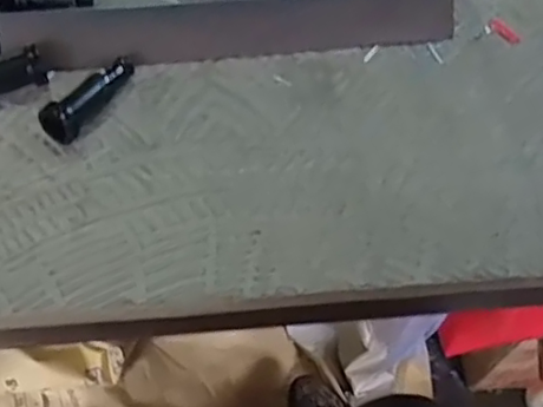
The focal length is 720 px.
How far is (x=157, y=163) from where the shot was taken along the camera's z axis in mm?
403

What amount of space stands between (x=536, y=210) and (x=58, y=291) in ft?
0.862

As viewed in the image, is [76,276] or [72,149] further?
[72,149]

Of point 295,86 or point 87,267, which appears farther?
point 295,86

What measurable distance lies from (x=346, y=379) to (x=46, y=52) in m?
0.797

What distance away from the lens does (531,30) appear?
0.500 meters

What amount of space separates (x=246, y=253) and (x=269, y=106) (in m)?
0.107

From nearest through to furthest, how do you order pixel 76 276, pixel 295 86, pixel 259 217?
1. pixel 76 276
2. pixel 259 217
3. pixel 295 86

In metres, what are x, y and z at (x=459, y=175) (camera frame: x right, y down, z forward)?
(0.106, -0.016, 0.424)

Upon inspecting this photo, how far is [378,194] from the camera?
408mm

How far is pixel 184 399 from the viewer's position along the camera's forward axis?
3.349ft

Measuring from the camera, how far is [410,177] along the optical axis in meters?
0.419

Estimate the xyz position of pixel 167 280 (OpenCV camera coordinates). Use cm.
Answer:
(-5.3, 3.9, 36.0)

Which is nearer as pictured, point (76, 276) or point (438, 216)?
point (76, 276)

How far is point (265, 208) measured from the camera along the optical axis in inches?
15.48

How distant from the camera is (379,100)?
17.62 inches

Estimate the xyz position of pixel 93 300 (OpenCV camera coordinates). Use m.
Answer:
(-0.088, 0.048, 0.348)

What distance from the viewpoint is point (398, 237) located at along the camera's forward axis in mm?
391

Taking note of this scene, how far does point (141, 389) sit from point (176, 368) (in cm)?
6.4

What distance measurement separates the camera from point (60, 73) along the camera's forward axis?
43.1 cm

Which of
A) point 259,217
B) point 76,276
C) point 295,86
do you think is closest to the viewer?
point 76,276

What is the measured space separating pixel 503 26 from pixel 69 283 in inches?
13.20

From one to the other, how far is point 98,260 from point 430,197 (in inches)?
7.33
